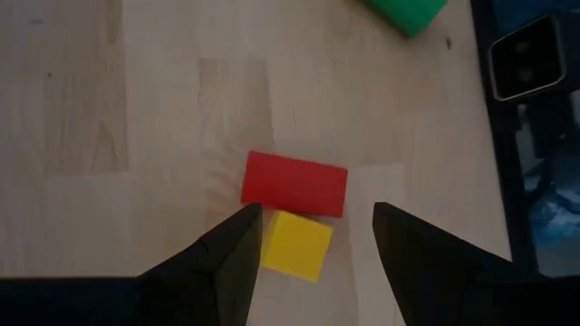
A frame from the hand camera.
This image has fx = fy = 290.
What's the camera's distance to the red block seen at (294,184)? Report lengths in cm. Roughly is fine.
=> 17 centimetres
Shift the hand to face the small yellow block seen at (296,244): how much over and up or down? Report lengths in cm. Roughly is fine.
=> 1 centimetre left, 4 centimetres down
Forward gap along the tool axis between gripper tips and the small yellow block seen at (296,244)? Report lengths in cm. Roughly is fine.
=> 3 centimetres
